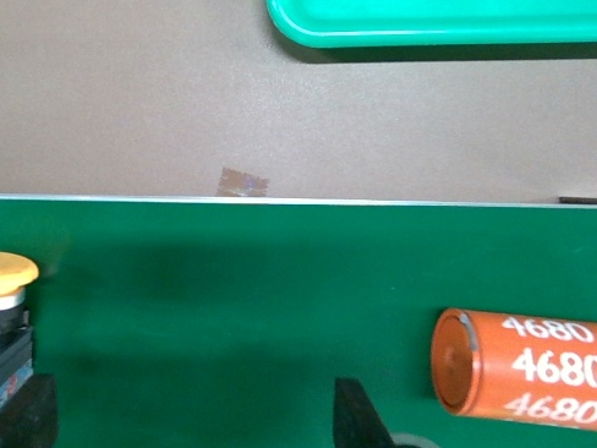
What's the distance from my viewpoint to the dark-green conveyor belt seen at (203, 326) (meters)?

Approx. 0.227 metres.

What's the distance from my viewpoint to the orange cylinder seen at (527, 365) (meters)?

Approx. 0.186 metres.

teleop check: sideways distance from claw to the orange cylinder seen at (527, 365) (meters)?

Right by 0.129 metres.

